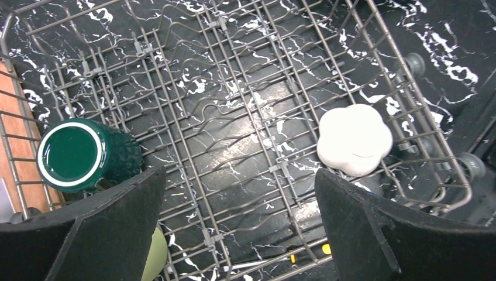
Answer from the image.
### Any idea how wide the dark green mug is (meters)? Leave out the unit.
0.077

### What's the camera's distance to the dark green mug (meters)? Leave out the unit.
0.268

